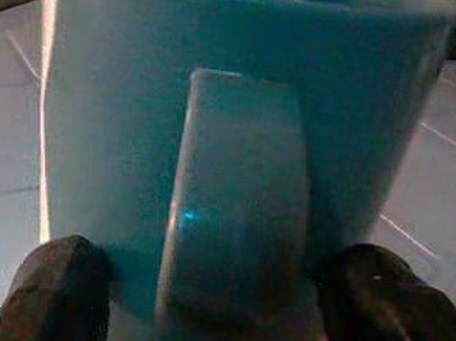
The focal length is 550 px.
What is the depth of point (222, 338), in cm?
7.1
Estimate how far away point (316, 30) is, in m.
0.072
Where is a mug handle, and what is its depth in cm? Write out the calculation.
Pixel: (234, 245)
Endpoints: (163, 254), (298, 276)
Span in pixels = sqrt((298 - 163)**2 + (276 - 254)**2) = 137 px
Actual span ~ 1.7 cm
Distance from the camera = focal length * actual span / span in pixels = 550 * 1.7 / 137 = 6.8 cm
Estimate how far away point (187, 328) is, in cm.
7.1
